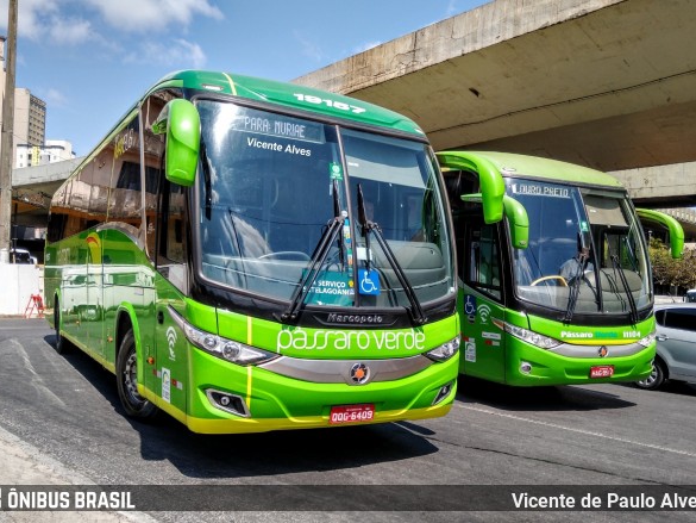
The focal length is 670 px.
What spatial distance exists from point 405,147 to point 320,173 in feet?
3.49

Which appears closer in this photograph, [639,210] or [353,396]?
[353,396]

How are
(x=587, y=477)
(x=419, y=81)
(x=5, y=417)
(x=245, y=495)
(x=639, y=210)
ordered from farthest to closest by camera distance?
(x=419, y=81) → (x=639, y=210) → (x=5, y=417) → (x=587, y=477) → (x=245, y=495)

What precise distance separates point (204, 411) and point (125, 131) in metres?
4.02

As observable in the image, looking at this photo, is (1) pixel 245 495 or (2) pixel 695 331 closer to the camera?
(1) pixel 245 495

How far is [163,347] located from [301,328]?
4.48 ft

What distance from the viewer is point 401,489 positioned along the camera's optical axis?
16.7ft

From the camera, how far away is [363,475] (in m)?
5.41

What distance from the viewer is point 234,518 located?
4.33 meters

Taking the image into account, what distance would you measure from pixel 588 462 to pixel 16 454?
502 cm

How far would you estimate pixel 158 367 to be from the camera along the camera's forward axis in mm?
5775

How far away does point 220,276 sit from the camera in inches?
199

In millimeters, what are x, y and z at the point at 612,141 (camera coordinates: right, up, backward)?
(6552, 2983, -16736)

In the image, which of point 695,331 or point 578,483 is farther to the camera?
point 695,331

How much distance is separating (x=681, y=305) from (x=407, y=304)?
8.18m

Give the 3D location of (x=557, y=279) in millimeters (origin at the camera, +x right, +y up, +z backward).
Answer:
(2712, -231, -8724)

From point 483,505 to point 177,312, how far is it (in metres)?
2.74

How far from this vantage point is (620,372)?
8.76 metres

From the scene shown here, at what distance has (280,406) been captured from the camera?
5.03 metres

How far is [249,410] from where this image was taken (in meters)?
4.99

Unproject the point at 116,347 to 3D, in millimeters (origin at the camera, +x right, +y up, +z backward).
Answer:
(-2555, -943, -7320)

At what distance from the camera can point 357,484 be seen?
5.18 meters

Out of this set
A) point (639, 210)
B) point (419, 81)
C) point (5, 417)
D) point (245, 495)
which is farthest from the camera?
point (419, 81)
